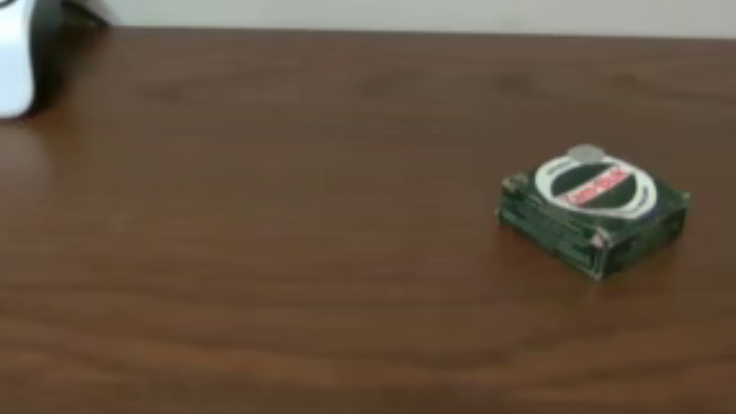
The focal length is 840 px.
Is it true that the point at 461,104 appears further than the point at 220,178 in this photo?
Yes

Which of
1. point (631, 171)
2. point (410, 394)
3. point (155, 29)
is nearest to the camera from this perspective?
point (410, 394)

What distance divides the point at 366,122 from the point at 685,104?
20.3 cm

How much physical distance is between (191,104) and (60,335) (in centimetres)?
21.1

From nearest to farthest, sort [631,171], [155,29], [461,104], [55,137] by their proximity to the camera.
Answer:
1. [631,171]
2. [55,137]
3. [461,104]
4. [155,29]

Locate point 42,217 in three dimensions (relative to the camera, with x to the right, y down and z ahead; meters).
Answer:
(-0.165, 0.005, 0.411)

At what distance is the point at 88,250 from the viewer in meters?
0.391

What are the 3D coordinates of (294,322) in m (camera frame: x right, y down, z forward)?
(-0.032, 0.049, 0.358)

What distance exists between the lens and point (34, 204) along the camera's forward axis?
0.419 m

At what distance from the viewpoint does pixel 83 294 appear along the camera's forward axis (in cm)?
36.5

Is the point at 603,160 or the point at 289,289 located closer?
the point at 289,289

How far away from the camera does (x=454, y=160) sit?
18.54 inches

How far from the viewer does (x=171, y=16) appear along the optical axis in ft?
2.000

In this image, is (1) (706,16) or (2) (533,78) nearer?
(2) (533,78)

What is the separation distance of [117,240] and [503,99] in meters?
0.260

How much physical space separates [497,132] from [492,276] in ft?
0.441

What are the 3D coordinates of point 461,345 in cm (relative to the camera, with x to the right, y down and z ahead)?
(3.8, 5.6, 35.1)

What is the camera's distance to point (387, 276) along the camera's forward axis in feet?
1.262

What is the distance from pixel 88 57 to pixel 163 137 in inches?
5.23

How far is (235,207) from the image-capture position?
424 millimetres

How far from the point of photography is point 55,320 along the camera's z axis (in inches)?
13.78

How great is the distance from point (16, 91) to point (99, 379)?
22.7 centimetres

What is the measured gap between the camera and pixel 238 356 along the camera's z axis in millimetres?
339
